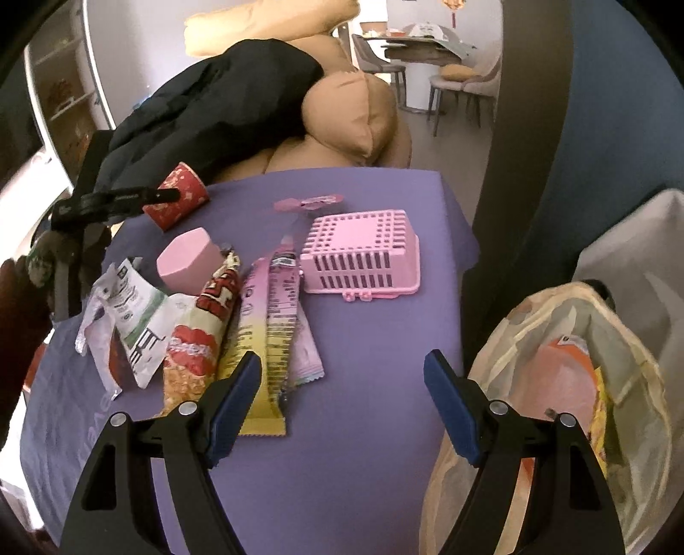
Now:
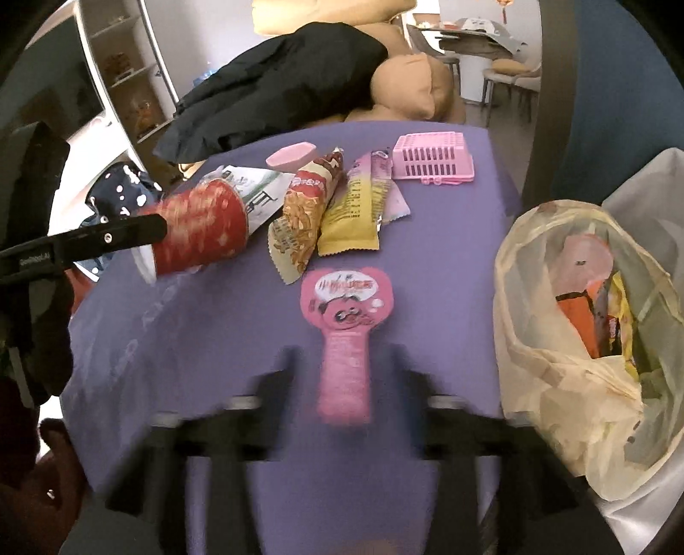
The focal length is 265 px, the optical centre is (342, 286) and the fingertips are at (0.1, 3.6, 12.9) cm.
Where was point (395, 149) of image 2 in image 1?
[303, 254]
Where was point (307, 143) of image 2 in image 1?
[202, 230]
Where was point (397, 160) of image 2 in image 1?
[307, 269]
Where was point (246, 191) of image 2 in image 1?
[135, 317]
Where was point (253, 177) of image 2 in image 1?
[143, 292]
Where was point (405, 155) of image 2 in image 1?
[318, 263]
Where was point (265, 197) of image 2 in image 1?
[151, 336]
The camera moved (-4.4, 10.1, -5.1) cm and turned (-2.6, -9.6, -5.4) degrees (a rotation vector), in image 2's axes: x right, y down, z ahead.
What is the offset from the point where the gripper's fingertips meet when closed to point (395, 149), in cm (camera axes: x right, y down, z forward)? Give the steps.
Same point in image 1: (303, 254)
Lens distortion: too large to triangulate
Depth by eye ≈ 22.6 cm
Right of the camera ≈ 5.1 cm
Down from the camera ≈ -13.2 cm
From the fingertips = (right, down, depth) - fingertips = (5.1, -13.2, 22.6) - (0.1, 3.6, 12.9) = (5.0, -16.8, 9.7) cm
Between the fingers? no
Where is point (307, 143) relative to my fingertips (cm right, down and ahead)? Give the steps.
Same point in image 1: (202, 230)
Lens distortion: too large to triangulate
Depth by eye ≈ 28.6 cm
Right of the camera ≈ -4.3 cm
Down from the camera ≈ -17.4 cm
From the fingertips = (right, down, depth) - fingertips = (-4.3, -17.4, 28.6) - (0.1, 3.6, 12.9) = (-4.4, -21.0, 15.7) cm
Between the fingers? no
